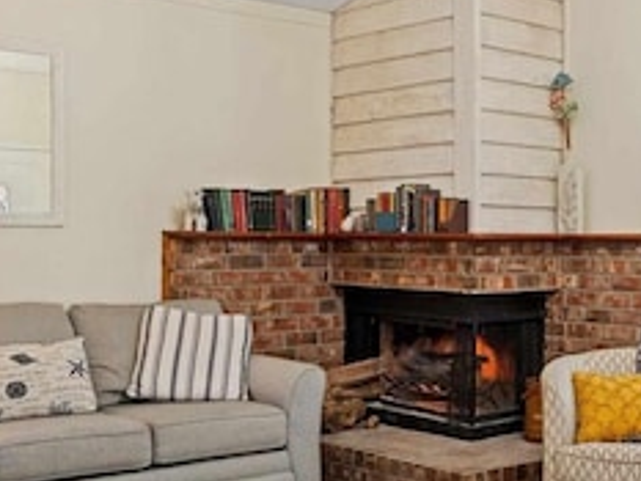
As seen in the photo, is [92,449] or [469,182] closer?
[92,449]

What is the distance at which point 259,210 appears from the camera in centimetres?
575

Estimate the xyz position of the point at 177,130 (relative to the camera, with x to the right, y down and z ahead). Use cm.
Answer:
(-71, -56, 568)

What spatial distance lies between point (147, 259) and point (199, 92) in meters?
0.91

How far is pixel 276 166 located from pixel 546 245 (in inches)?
61.0

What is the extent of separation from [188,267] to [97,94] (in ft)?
3.14

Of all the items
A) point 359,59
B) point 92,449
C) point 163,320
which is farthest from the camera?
point 359,59

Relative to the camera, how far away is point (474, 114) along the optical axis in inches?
208

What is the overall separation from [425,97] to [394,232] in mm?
713

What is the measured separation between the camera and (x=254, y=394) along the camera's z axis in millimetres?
4863

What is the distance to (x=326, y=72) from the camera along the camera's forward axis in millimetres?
6232

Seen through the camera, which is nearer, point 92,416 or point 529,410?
point 92,416

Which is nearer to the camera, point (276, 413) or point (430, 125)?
point (276, 413)

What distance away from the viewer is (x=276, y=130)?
6030mm

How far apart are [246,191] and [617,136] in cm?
193

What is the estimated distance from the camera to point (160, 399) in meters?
4.82

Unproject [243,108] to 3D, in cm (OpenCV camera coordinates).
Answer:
(-40, -70, 591)

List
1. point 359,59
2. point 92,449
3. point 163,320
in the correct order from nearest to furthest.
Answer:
point 92,449, point 163,320, point 359,59

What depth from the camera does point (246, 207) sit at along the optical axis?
225 inches

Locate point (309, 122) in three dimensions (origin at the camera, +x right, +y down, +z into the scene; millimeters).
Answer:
(-50, -663, 6164)

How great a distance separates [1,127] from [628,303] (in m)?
3.04

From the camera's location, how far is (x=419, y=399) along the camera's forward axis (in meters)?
5.68

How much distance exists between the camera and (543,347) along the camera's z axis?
553cm
